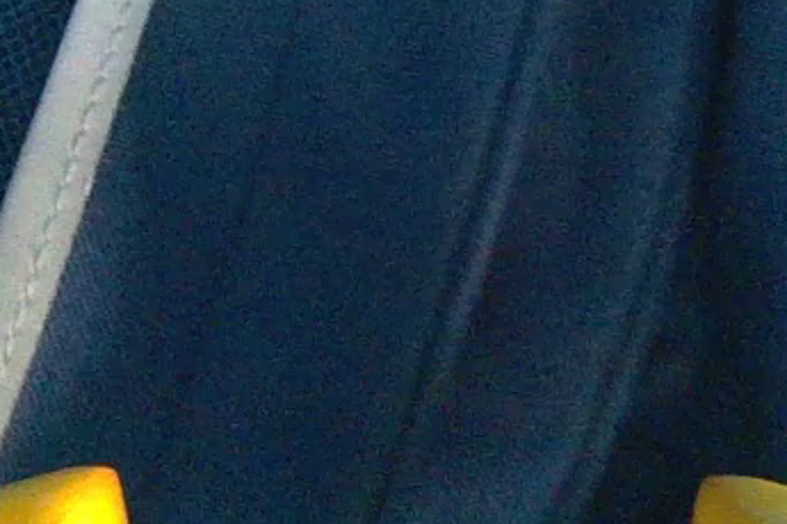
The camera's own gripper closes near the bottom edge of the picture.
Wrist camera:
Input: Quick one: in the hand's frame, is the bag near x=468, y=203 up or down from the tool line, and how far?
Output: 0.020 m up.
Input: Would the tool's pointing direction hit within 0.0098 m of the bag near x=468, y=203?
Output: Nope.
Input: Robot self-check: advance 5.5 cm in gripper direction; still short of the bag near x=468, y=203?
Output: Nope.
